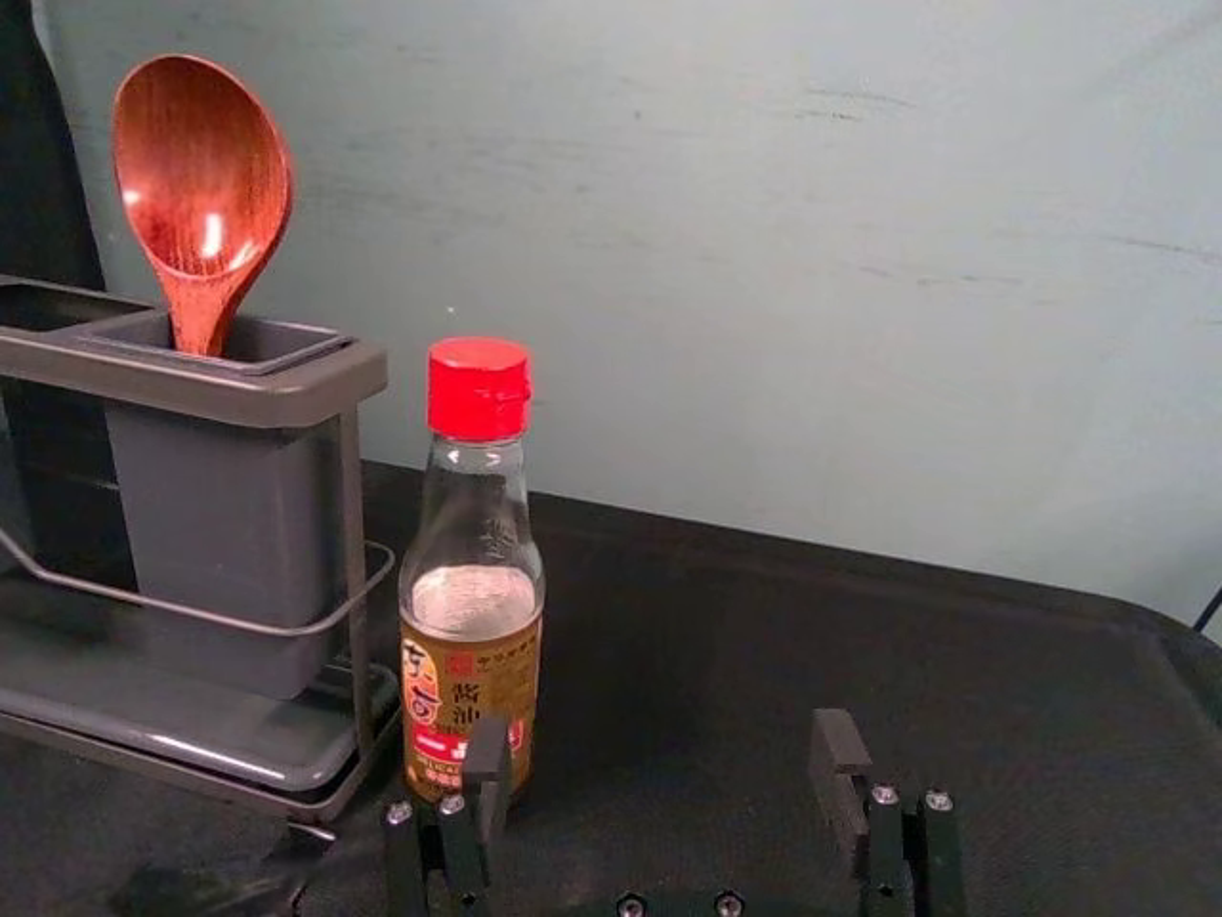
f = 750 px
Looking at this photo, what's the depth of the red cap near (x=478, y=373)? 20.2 centimeters
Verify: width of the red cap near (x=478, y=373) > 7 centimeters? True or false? false
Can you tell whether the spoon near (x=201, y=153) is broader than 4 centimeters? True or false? true
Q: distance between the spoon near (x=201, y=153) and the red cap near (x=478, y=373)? 12.7 centimeters
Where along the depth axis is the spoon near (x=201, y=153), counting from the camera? 23.9 centimeters
